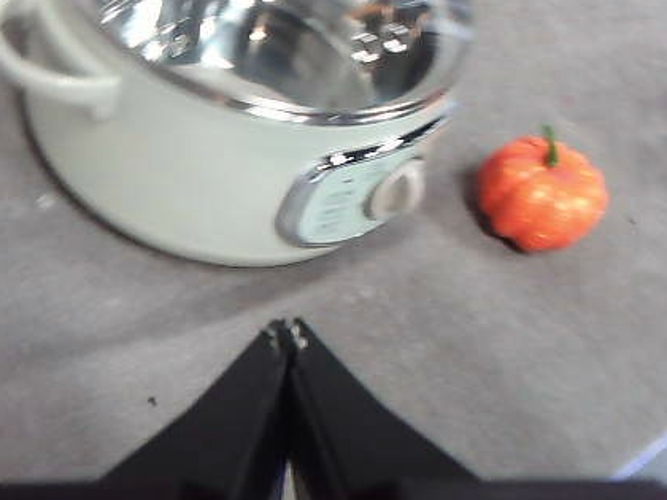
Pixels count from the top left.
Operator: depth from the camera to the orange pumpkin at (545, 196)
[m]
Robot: Roughly 0.472 metres
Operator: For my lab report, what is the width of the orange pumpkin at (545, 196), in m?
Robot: Roughly 0.080 metres
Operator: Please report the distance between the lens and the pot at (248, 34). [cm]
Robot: Roughly 50.4 centimetres
